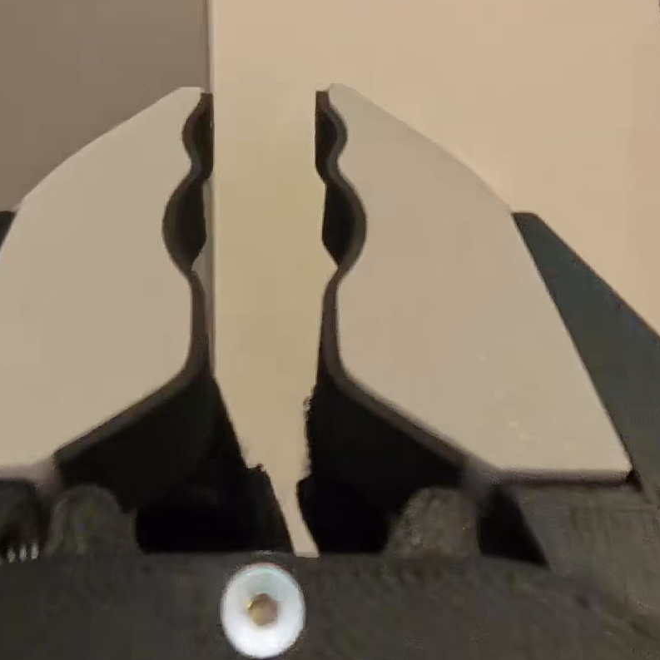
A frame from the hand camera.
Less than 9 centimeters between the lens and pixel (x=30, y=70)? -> no
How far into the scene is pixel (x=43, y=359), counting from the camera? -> 7.3 centimeters
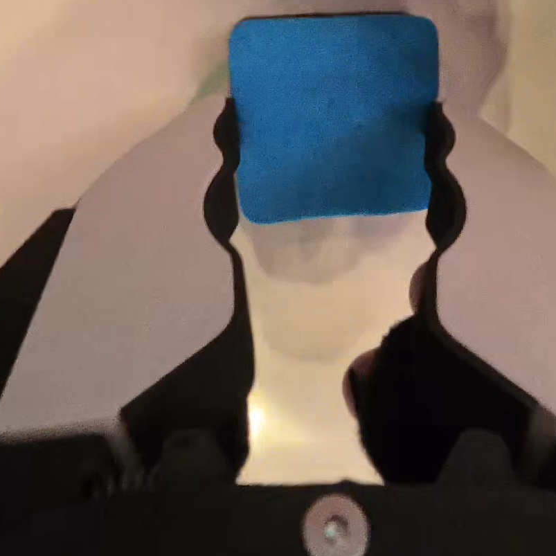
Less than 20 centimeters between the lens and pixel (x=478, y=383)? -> yes
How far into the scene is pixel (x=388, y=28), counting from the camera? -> 12.0 centimeters
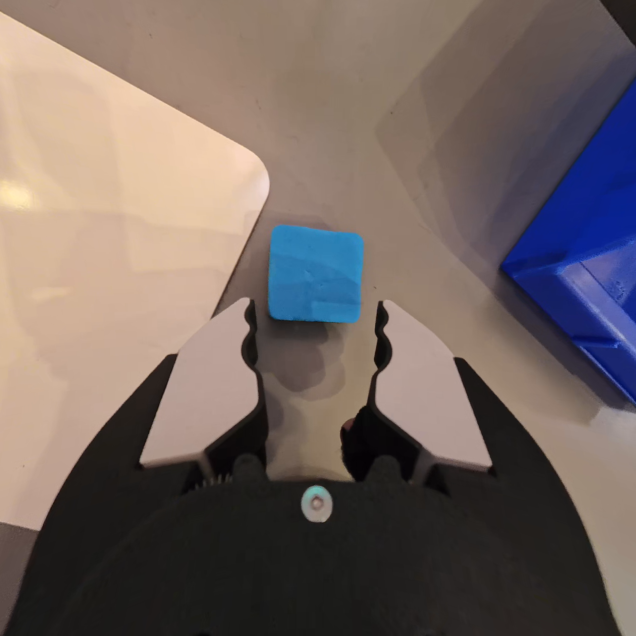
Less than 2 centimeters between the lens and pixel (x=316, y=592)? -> no
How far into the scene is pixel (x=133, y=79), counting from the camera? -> 14.1 centimeters
